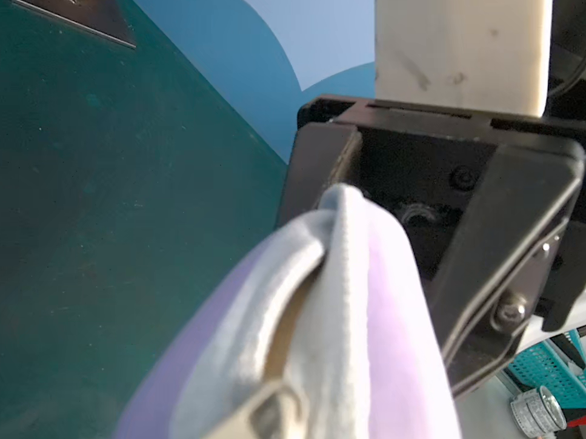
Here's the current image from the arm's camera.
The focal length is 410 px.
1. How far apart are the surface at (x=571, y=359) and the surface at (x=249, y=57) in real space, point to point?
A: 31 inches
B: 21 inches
A: 31 inches
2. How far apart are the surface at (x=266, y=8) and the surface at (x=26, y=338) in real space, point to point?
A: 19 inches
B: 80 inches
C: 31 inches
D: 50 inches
A: 19 inches
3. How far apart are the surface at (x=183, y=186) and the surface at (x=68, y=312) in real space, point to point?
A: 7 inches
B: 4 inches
A: 7 inches
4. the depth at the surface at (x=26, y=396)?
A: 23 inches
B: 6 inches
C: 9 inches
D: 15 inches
C: 9 inches
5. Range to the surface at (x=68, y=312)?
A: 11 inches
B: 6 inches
A: 11 inches
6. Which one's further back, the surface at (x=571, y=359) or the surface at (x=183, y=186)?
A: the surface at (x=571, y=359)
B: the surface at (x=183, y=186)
A: the surface at (x=571, y=359)
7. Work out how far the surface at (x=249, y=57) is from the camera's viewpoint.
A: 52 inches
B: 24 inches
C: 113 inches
B: 24 inches
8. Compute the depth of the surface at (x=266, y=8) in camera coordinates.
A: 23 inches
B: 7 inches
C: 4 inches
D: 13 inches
A: 23 inches
